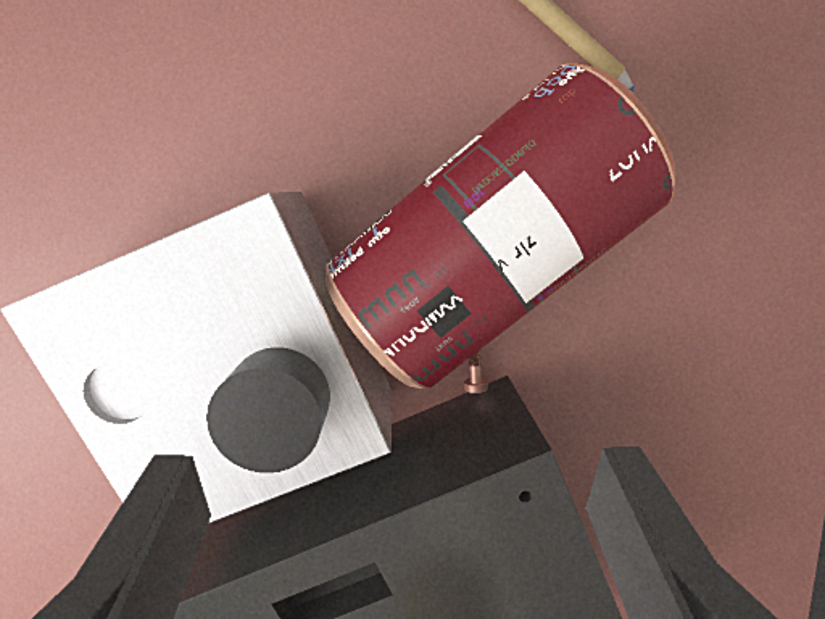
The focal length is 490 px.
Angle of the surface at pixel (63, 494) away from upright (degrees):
90
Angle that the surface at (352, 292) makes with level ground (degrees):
38
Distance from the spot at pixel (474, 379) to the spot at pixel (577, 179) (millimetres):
110
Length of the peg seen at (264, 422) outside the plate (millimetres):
22
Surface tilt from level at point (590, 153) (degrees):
11
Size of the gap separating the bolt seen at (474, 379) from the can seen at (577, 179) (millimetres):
13
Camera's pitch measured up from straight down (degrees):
14
